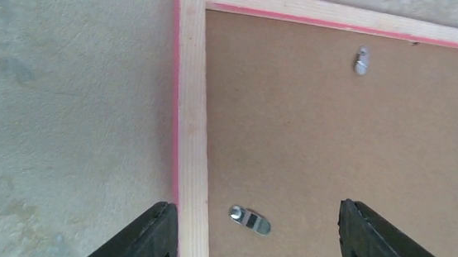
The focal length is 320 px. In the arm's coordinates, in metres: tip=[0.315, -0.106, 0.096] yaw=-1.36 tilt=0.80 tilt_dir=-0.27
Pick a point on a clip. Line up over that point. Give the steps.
Clip: pixel (250, 221)
Spot straight below the gripper: (195, 207)
Offset right in the image: about 0.032 m
Offset up in the image: about -0.008 m
Image right, in the arm's axes = (cos(yaw), sin(yaw)) = (cos(-1.36), sin(-1.36)) = (0.209, -0.978)
Image up, in the arm's axes = (-sin(yaw), cos(yaw)) = (0.978, 0.209)
Move = offset right * image right + offset up * image up = 0.032 * (0.209, -0.978) + (-0.008) * (0.978, 0.209) = (-0.001, -0.033) m
Goal = tip + move = (0.315, -0.106) + (-0.001, -0.033) = (0.314, -0.139) m
Distance to move = sqrt((-0.001)^2 + (-0.033)^2) = 0.033 m
Already lined up (within 0.02 m)? 0.033 >= 0.02, so no
